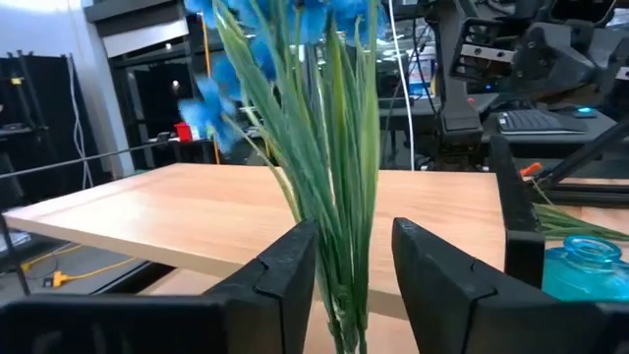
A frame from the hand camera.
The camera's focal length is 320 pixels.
(1) What is the depth separation between pixel 506,80 and pixel 154,85, the farther of the two?
a) 5.69 metres
b) 13.04 metres
c) 8.61 metres
d) 3.76 metres
Solution: d)
(2) Find the depth of pixel 479,184.
a) 0.15 metres
b) 0.26 metres
c) 0.09 metres
d) 0.43 metres
Solution: b)
(3) Can you tell how much farther the camera is from pixel 464,194 than from pixel 288,312?
a) 0.55 metres
b) 0.31 metres
c) 0.17 metres
Solution: c)
